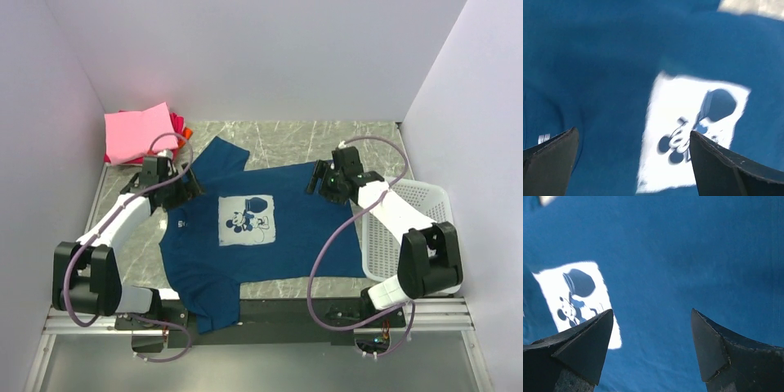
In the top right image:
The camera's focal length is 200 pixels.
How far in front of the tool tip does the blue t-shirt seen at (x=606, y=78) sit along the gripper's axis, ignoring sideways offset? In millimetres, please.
That'd be 90 mm.
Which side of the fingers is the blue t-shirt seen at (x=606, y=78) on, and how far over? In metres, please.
That's 0.035 m to the left.
